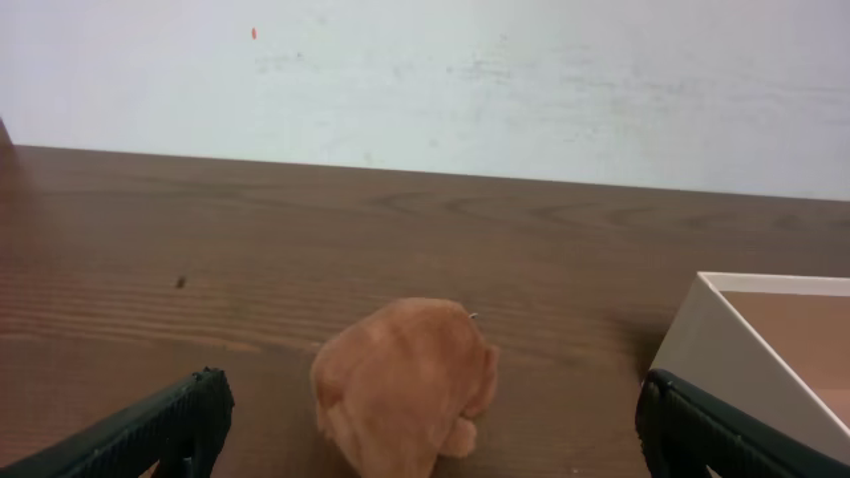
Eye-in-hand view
To grasp the plush toy @ (404, 385), the jaws have to slide left.
Along the tool axis, the plush toy @ (404, 385) sits beyond the tool tip by 8.8 cm.
